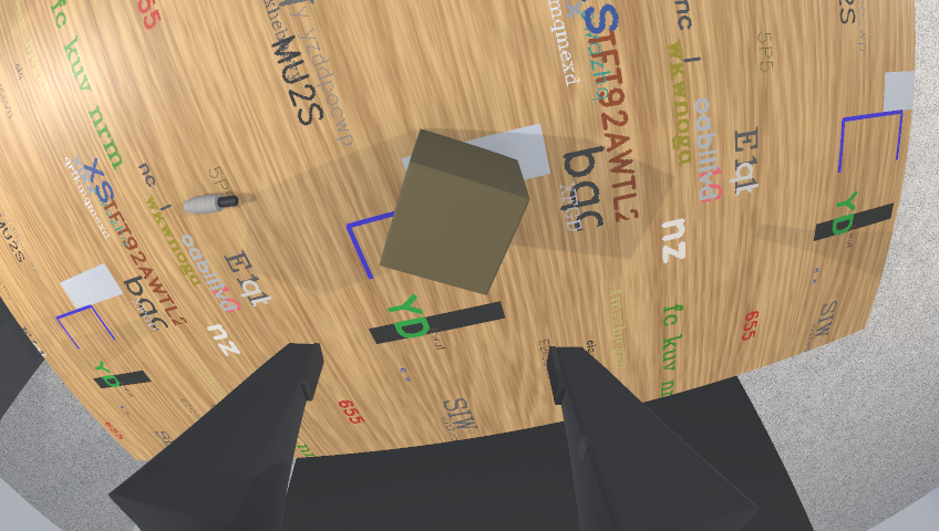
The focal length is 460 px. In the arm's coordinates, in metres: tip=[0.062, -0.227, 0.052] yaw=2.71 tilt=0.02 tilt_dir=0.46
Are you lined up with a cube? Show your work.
Cube: pixel (455, 214)
Where the gripper would land: (443, 235)
Error right in the image: about 0.004 m
Error up in the image: about 0.010 m
Image right, in the arm's axes = (cos(yaw), sin(yaw)) = (cos(2.71), sin(2.71)) = (-0.908, 0.418)
Image up, in the arm's axes = (-sin(yaw), cos(yaw)) = (-0.418, -0.908)
Move = error right * image right + error up * image up = 0.004 * (-0.908, 0.418) + 0.010 * (-0.418, -0.908) = (-0.008, -0.007) m
New position = tip + move = (0.062, -0.227) + (-0.008, -0.007) = (0.054, -0.234) m
Distance to move = sqrt((-0.008)^2 + (-0.007)^2) = 0.011 m
Lined up (within 0.02 m)? 0.011 < 0.02, so yes
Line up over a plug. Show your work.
Plug: pixel (209, 204)
Where the gripper would land: (443, 235)
Error right in the image: about -0.122 m
Error up in the image: about -0.003 m
Image right, in the arm's axes = (cos(yaw), sin(yaw)) = (cos(2.71), sin(2.71)) = (-0.908, 0.418)
Image up, in the arm's axes = (-sin(yaw), cos(yaw)) = (-0.418, -0.908)
Move = error right * image right + error up * image up = -0.122 * (-0.908, 0.418) + (-0.003) * (-0.418, -0.908) = (0.112, -0.048) m
New position = tip + move = (0.062, -0.227) + (0.112, -0.048) = (0.174, -0.275) m
Distance to move = sqrt(0.112^2 + (-0.048)^2) = 0.122 m
Lined up before moving (within 0.02 m)? 0.122 >= 0.02, so no
